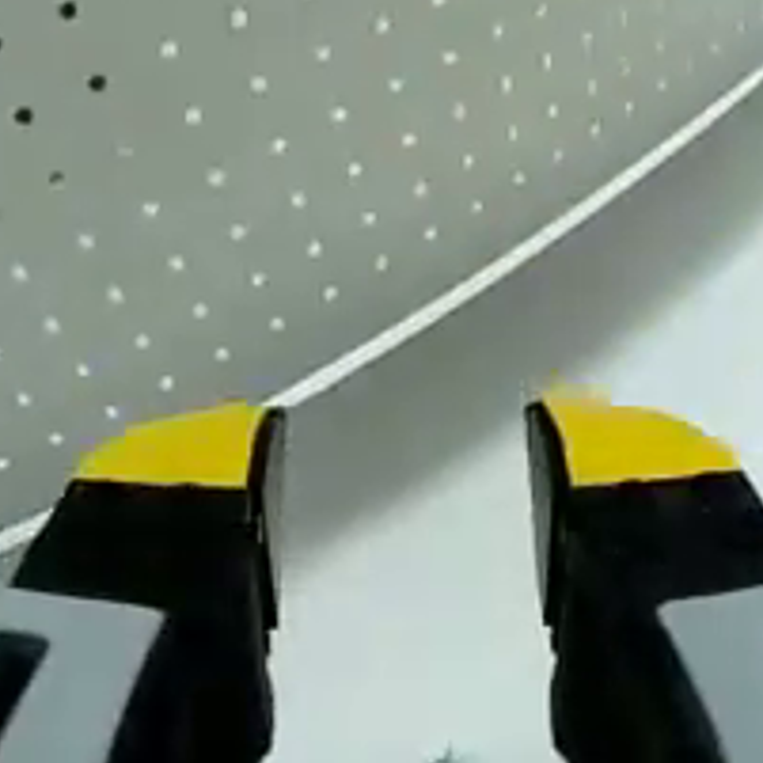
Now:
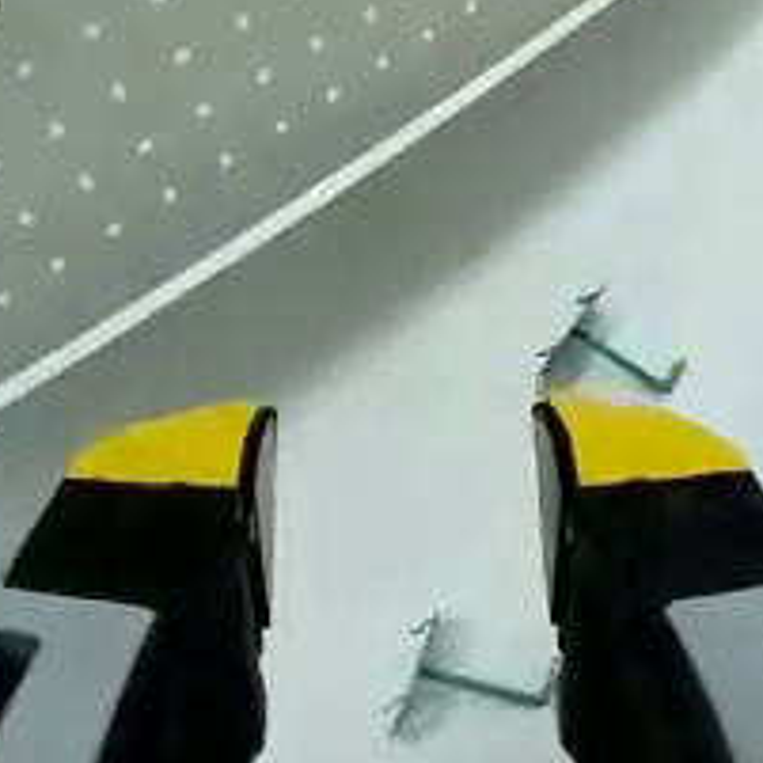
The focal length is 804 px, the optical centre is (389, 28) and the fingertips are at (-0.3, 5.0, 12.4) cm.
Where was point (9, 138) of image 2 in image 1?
[70, 300]
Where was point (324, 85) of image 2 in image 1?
[374, 255]
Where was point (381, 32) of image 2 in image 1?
[431, 205]
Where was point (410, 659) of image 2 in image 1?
out of view
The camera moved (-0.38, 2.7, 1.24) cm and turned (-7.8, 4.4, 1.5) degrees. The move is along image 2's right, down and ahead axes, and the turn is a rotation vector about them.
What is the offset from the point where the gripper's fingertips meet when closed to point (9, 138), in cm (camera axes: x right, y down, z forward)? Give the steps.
In image 1: (70, 300)
Lens distortion: too large to triangulate
Depth by eye ≈ 24.4 cm
Right of the camera ≈ -12.6 cm
Down from the camera ≈ 3.6 cm
From the fingertips = (right, down, depth) - fingertips = (-12.6, 3.6, 24.4) - (-0.3, 5.0, 12.4) = (-12.3, -1.4, 12.0) cm
If I closed now, would that point be between the fingertips? no
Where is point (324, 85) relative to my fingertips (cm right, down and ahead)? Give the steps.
In image 1: (374, 255)
Lens distortion: too large to triangulate
Depth by eye ≈ 32.3 cm
Right of the camera = (x - centre x) * depth / focal length = (324 - 389) * 32.3 / 804 = -2.6 cm
Down from the camera = (y - centre y) * depth / focal length = (85 - 28) * 32.3 / 804 = 2.3 cm
From the fingertips = (right, down, depth) - fingertips = (-2.6, 2.3, 32.3) - (-0.3, 5.0, 12.4) = (-2.3, -2.7, 19.9) cm
If I closed now, would that point be between the fingertips? no
